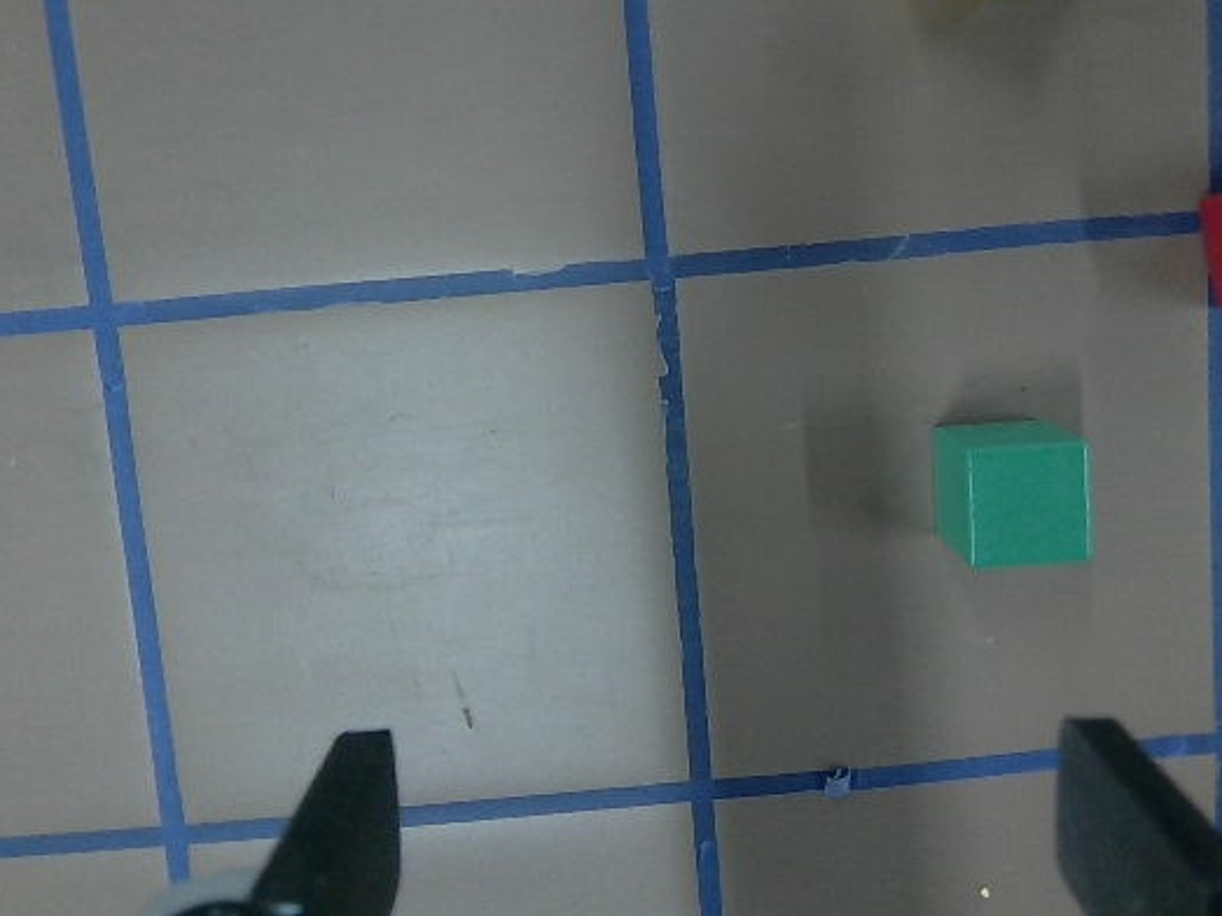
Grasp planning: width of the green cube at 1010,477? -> roughly 6.4 cm
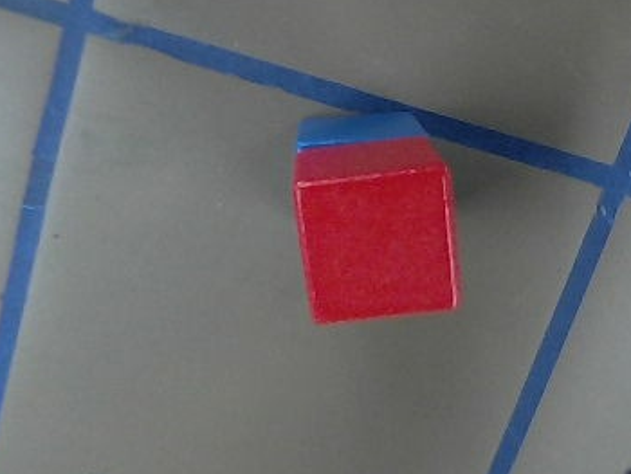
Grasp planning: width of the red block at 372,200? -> roughly 4.8 cm
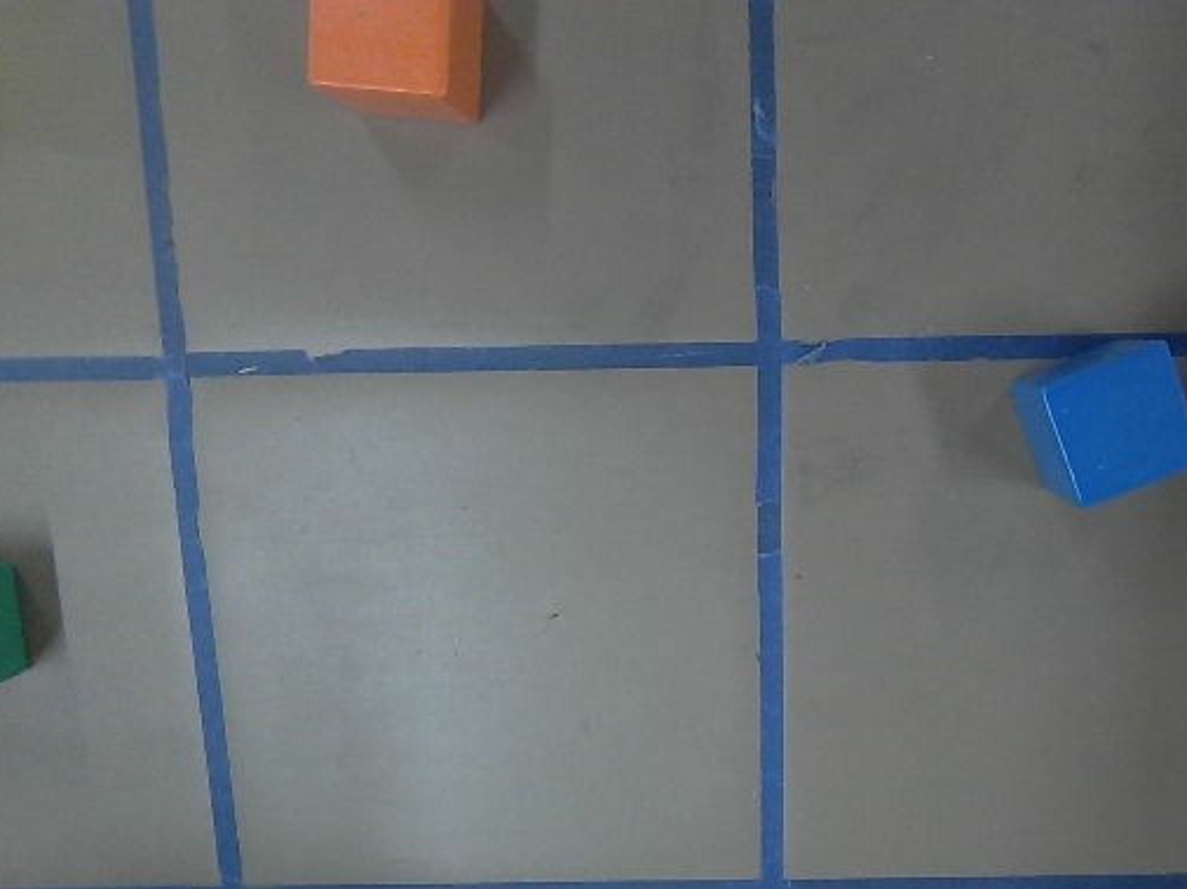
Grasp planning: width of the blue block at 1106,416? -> roughly 5.7 cm
